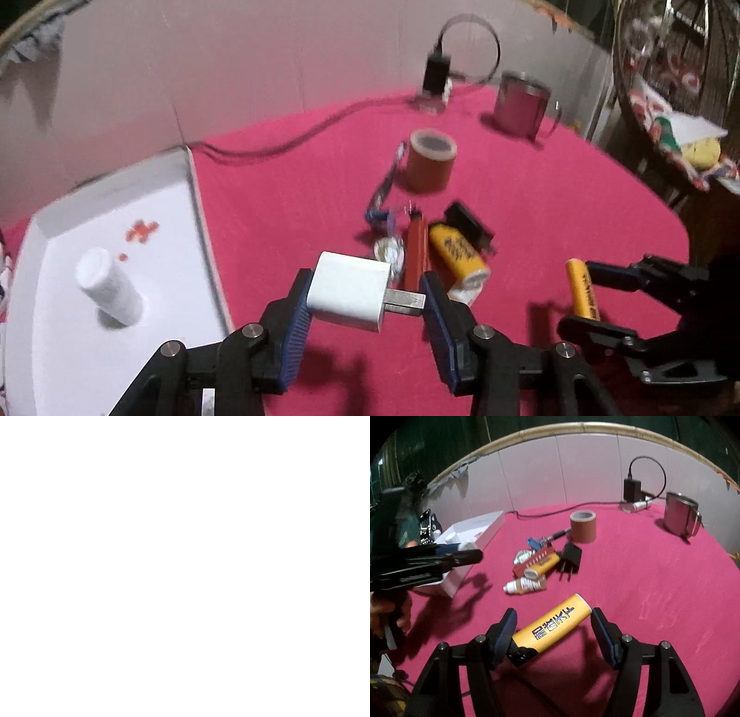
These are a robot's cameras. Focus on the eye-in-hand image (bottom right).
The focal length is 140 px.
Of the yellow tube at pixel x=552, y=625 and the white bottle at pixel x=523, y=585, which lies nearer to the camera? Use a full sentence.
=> Of the yellow tube at pixel x=552, y=625 and the white bottle at pixel x=523, y=585, the one in front from the camera's view is the yellow tube.
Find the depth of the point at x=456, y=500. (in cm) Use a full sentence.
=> From the lens, the point at x=456, y=500 is about 44.5 cm away.
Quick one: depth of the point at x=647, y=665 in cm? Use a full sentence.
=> The depth of the point at x=647, y=665 is 9.8 cm.
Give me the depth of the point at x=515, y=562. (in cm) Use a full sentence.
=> From the viewpoint of this photo, the point at x=515, y=562 is 22.9 cm away.
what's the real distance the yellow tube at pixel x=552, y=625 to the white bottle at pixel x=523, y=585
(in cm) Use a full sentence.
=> The distance of the yellow tube at pixel x=552, y=625 from the white bottle at pixel x=523, y=585 is about 9.4 cm.
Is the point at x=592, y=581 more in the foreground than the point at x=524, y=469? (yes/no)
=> yes
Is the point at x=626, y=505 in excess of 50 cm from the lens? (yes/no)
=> no
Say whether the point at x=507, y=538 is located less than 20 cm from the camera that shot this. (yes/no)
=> no
